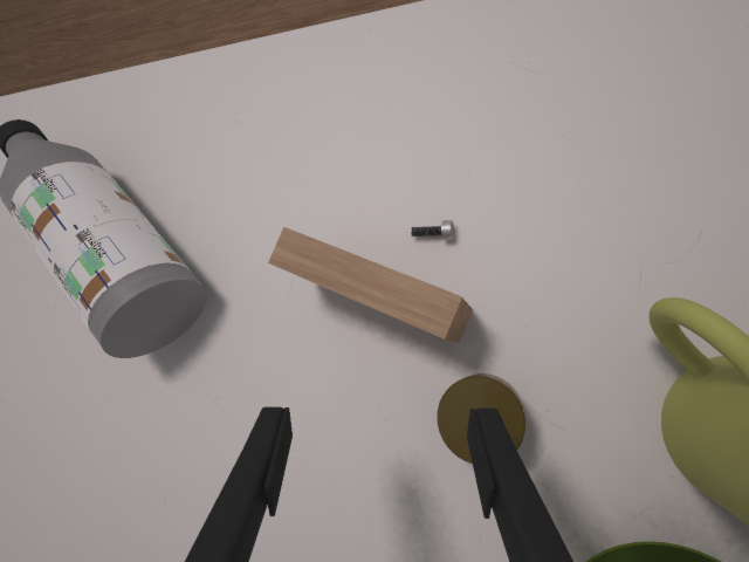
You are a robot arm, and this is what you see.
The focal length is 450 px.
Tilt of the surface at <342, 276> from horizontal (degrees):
0 degrees
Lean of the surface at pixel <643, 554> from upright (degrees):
38 degrees
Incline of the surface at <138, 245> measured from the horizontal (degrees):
60 degrees
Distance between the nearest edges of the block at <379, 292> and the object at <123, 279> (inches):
2.6 inches
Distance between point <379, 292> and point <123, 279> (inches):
5.9 inches
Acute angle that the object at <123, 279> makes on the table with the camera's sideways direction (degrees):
45 degrees
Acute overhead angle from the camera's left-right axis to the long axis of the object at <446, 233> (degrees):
2 degrees
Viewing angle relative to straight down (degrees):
20 degrees
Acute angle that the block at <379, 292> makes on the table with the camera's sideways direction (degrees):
24 degrees
